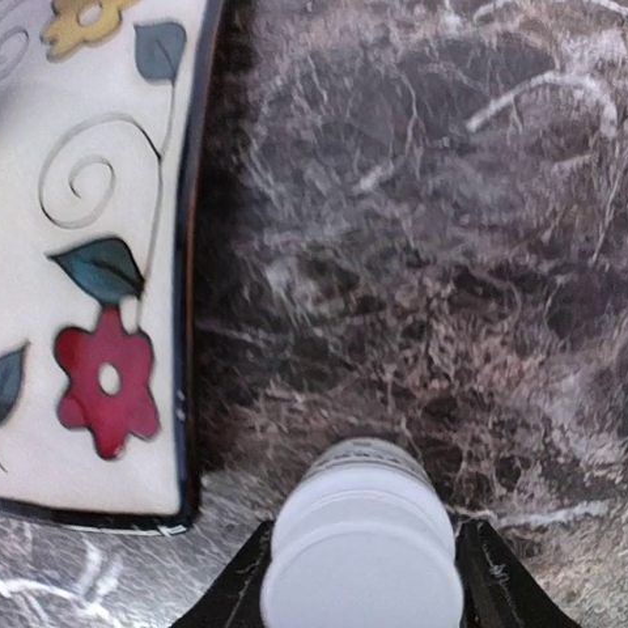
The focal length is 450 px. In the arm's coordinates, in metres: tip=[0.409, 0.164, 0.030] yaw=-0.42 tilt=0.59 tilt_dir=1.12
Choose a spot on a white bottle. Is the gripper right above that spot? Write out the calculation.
White bottle: at (363, 539)
Spot straight below the gripper: (374, 542)
Gap right in the picture ≈ -0.002 m
Gap up in the picture ≈ 0.016 m
Picture right, in the arm's axes = (cos(yaw), sin(yaw)) = (cos(-0.42), sin(-0.42)) = (0.913, -0.408)
Picture up, in the arm's axes = (-sin(yaw), cos(yaw)) = (0.408, 0.913)
Move = gap right * picture right + gap up * picture up = -0.002 * (0.913, -0.408) + 0.016 * (0.408, 0.913) = (0.005, 0.015) m
Target = tip + move = (0.409, 0.164) + (0.005, 0.015) = (0.414, 0.179) m
Distance to move = sqrt(0.005^2 + 0.015^2) = 0.016 m
Lined up (within 0.02 m)? 0.016 < 0.02, so yes
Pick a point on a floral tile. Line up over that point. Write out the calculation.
Floral tile: at (80, 179)
Spot straight below the gripper: (374, 542)
Gap right in the picture ≈ -0.088 m
Gap up in the picture ≈ 0.094 m
Picture right, in the arm's axes = (cos(yaw), sin(yaw)) = (cos(-0.42), sin(-0.42)) = (0.913, -0.408)
Picture up, in the arm's axes = (-sin(yaw), cos(yaw)) = (0.408, 0.913)
Move = gap right * picture right + gap up * picture up = -0.088 * (0.913, -0.408) + 0.094 * (0.408, 0.913) = (-0.042, 0.122) m
Target = tip + move = (0.409, 0.164) + (-0.042, 0.122) = (0.367, 0.286) m
Distance to move = sqrt((-0.042)^2 + 0.122^2) = 0.129 m
Lined up before the move (within 0.02 m)? 0.129 >= 0.02, so no
